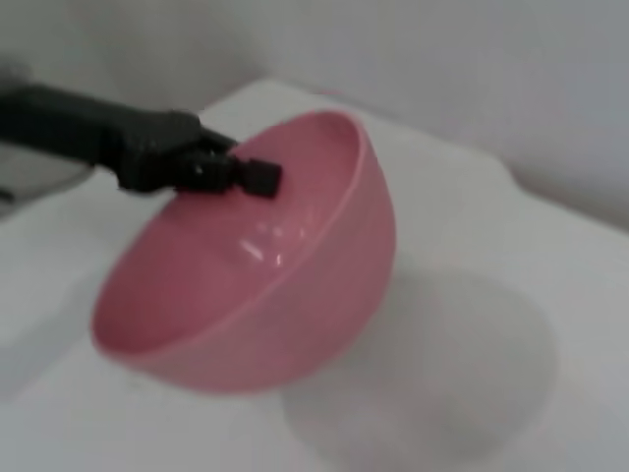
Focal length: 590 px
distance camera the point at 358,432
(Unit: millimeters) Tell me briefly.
369 millimeters from the camera.

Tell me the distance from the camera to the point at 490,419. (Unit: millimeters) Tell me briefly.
Somewhere near 347 millimeters.

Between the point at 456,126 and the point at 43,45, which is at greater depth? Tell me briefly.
I'd go with the point at 43,45.

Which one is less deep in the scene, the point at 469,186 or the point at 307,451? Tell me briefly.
I'd say the point at 307,451.

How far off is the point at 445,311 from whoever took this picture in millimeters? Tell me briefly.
It's 421 millimeters away.

